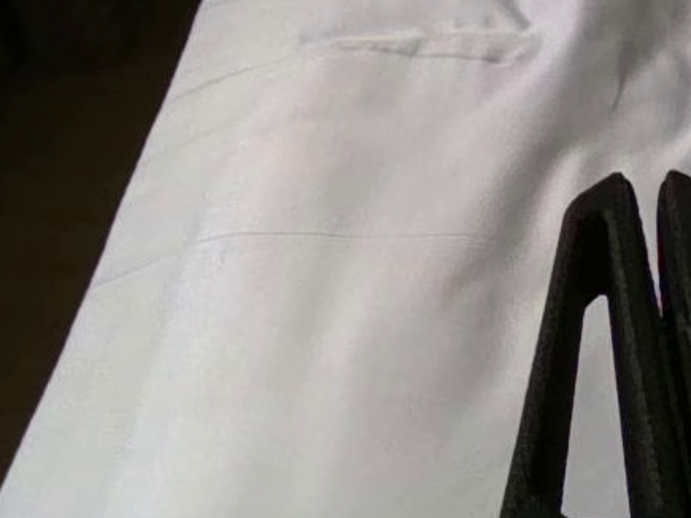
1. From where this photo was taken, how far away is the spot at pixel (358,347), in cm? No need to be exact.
35 cm
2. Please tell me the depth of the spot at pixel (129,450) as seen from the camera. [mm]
341 mm
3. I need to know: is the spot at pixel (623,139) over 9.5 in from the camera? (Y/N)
Y
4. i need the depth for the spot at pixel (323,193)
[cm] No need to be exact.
39 cm
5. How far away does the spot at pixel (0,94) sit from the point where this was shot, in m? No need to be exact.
1.32 m
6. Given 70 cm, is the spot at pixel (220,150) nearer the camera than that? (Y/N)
Y
